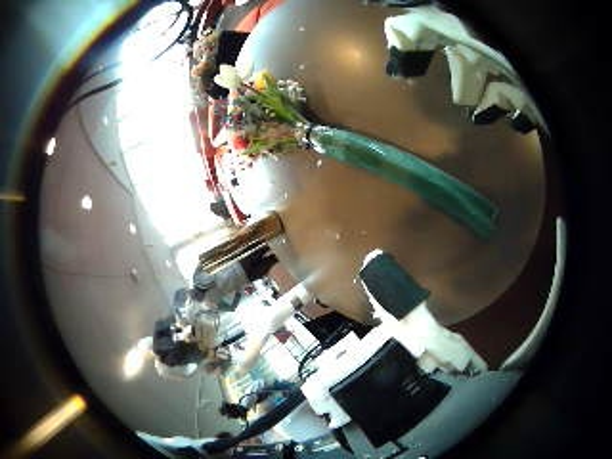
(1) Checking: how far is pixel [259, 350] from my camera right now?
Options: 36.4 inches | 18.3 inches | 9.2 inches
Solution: 18.3 inches
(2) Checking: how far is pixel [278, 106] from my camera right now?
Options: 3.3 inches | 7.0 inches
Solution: 7.0 inches
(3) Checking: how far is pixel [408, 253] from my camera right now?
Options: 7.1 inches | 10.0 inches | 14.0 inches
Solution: 7.1 inches
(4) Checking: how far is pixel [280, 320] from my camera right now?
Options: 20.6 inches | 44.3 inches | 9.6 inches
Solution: 20.6 inches
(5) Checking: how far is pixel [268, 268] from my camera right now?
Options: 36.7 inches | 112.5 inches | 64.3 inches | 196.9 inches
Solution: 64.3 inches
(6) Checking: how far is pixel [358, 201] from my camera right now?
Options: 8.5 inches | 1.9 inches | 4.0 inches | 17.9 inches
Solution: 8.5 inches
